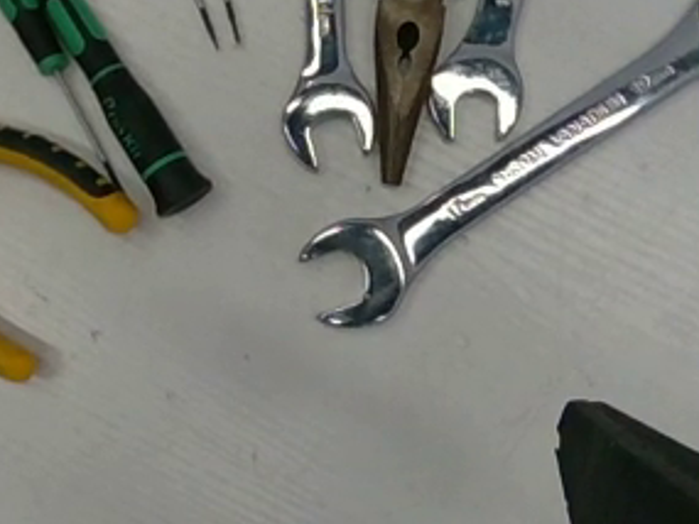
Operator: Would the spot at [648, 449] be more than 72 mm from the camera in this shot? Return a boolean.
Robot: True
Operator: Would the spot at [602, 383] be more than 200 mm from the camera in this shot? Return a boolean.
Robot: True
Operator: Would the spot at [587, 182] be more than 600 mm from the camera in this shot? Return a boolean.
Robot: False
